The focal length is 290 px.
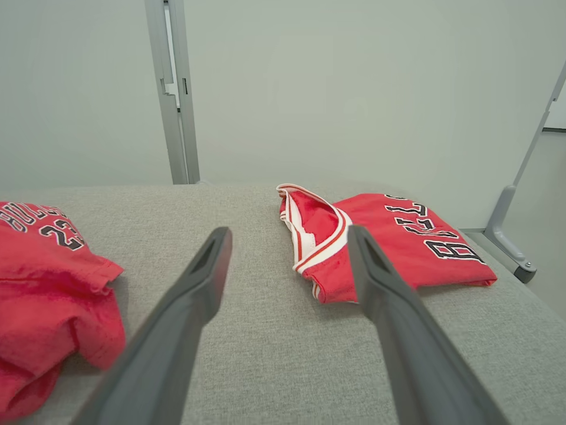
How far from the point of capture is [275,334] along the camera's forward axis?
23.9 cm

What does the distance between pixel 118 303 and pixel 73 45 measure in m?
0.57

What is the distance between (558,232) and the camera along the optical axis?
139.9 centimetres

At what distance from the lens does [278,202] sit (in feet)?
1.37

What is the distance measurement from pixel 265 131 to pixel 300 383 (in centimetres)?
58.5

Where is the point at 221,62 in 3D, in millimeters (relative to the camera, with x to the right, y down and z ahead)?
(-131, -316, 604)

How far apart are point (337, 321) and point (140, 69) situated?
24.38 inches

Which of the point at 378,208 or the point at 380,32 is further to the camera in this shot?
the point at 380,32

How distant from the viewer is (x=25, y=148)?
2.049ft

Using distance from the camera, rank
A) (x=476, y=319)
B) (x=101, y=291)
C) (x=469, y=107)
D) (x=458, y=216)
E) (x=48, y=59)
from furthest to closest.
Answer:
1. (x=458, y=216)
2. (x=469, y=107)
3. (x=48, y=59)
4. (x=476, y=319)
5. (x=101, y=291)

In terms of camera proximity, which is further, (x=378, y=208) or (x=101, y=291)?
(x=378, y=208)

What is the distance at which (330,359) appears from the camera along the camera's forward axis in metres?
0.23

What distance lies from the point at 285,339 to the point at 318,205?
185 mm

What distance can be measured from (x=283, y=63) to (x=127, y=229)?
48.6 centimetres

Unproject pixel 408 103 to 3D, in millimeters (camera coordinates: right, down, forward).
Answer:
(311, -269, 718)

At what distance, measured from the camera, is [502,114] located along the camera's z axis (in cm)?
77.9

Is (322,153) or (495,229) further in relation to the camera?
(495,229)

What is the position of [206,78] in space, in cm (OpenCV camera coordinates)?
(-16.7, -28.8, 61.7)

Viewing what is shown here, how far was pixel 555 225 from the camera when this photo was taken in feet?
4.76

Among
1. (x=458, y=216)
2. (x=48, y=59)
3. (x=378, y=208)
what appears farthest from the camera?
(x=458, y=216)

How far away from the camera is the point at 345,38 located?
0.62m

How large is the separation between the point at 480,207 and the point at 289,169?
667 mm

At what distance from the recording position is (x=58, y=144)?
24.98 inches
